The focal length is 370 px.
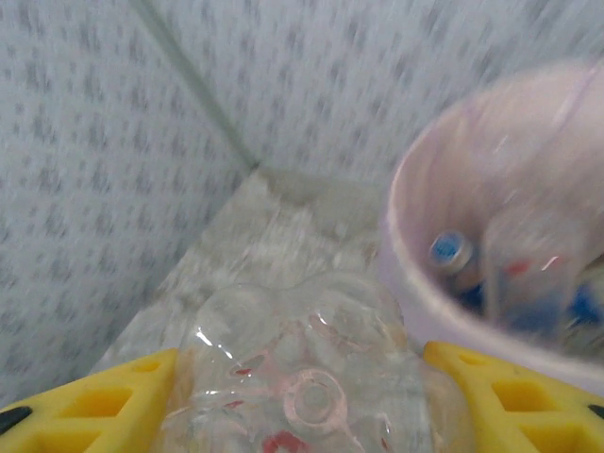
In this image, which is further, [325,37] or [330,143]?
[330,143]

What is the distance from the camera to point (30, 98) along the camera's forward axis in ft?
2.002

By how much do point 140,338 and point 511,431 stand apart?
788 millimetres

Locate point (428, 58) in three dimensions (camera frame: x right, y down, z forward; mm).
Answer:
(169, -226, 493)

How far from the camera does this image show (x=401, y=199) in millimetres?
300

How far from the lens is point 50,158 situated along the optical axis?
0.650 meters

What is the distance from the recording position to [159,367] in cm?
7.9

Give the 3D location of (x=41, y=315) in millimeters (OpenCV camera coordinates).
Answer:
(-497, 168, 692)

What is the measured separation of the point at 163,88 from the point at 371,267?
571mm

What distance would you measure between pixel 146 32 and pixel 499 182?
2.347 feet

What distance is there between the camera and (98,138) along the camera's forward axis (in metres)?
0.704

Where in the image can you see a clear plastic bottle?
[302,369]

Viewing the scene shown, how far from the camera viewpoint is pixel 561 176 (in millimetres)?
363

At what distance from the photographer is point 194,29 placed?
702mm

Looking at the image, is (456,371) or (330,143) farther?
(330,143)

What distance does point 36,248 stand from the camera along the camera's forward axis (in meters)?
0.663

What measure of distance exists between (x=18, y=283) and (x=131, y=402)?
2.499ft

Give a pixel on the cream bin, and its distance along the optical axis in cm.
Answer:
(401, 274), 27.4 cm

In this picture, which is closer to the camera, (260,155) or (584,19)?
(584,19)
